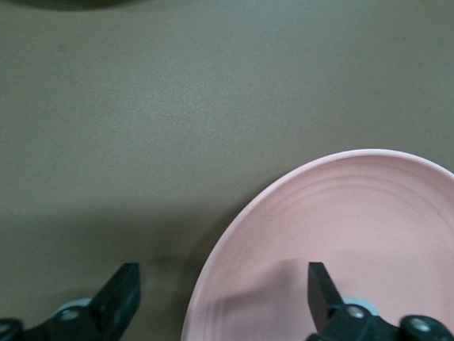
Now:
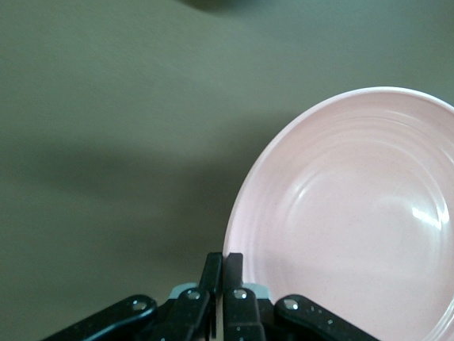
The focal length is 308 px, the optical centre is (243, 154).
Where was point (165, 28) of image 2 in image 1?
out of view
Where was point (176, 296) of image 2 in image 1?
on the gripper
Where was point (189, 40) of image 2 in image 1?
out of view
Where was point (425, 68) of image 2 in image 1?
out of view
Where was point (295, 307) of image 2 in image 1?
on the gripper
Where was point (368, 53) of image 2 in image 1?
out of view
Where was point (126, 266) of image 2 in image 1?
out of view
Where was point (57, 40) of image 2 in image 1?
out of view
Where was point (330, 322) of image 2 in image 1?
on the gripper
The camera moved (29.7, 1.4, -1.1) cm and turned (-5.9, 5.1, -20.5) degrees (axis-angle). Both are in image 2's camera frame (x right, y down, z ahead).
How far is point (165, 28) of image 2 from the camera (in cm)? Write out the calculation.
Match in image 1: out of view, so can't triangulate
Estimated depth ≈ 24.0 cm
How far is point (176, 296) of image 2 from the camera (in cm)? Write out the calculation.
Match in image 1: it moves with the camera, so can't triangulate
Estimated depth ≈ 12.4 cm
